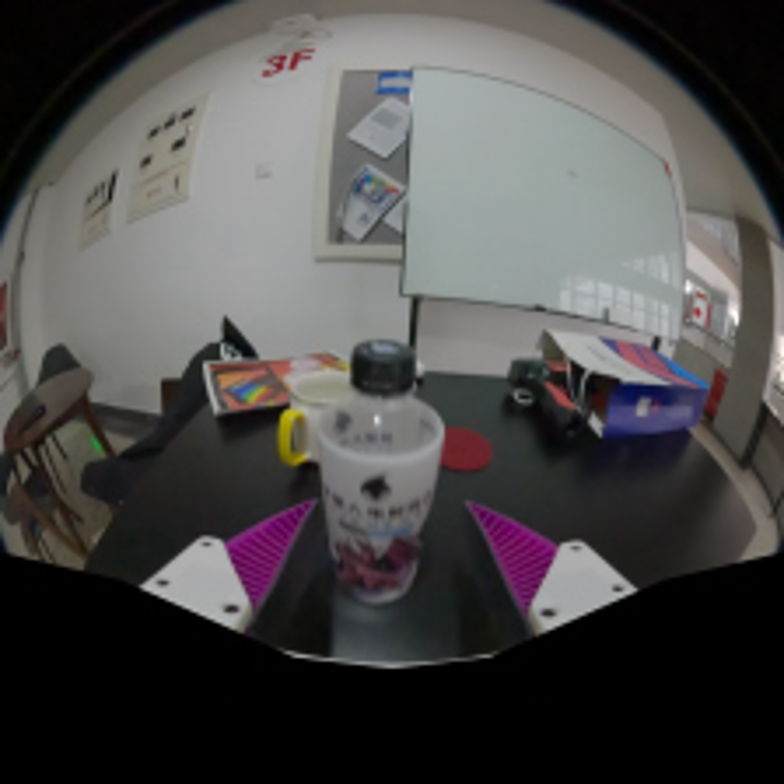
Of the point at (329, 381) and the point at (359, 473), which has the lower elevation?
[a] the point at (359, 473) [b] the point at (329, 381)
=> [b]
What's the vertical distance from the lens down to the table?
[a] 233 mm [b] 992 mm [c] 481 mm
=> [a]
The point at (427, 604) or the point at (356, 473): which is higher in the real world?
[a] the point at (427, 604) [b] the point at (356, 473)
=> [b]
